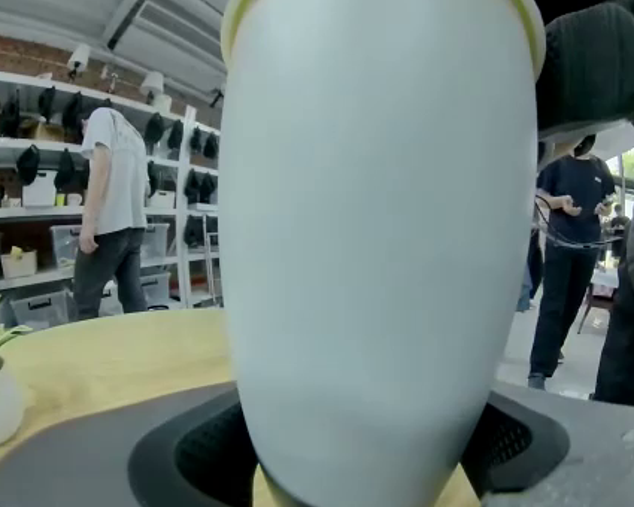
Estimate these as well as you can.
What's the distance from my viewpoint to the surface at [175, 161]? Roughly 184.1cm.
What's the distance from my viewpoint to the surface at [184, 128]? Roughly 185.8cm.
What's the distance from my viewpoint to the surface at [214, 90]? Roughly 238.1cm.
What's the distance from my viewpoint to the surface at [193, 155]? Roughly 203.2cm.
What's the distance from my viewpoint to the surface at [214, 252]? Roughly 228.8cm.
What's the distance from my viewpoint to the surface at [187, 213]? Roughly 202.0cm.
